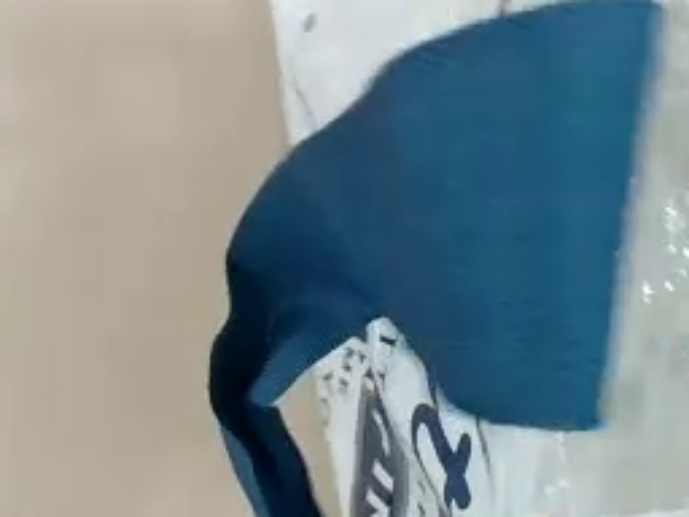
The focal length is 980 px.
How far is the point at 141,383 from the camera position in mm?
384

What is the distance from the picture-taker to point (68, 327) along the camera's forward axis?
378 millimetres

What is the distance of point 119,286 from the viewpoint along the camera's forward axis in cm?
37.9

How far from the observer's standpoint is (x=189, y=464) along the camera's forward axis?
0.390m

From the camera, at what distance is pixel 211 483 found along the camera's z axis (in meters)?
0.392

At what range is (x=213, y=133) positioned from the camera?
1.243 feet

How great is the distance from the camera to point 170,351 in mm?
385

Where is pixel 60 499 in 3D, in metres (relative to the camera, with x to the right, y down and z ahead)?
(-0.119, 0.096, 0.383)

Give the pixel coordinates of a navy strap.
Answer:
(456,262)

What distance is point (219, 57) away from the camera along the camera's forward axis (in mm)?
376
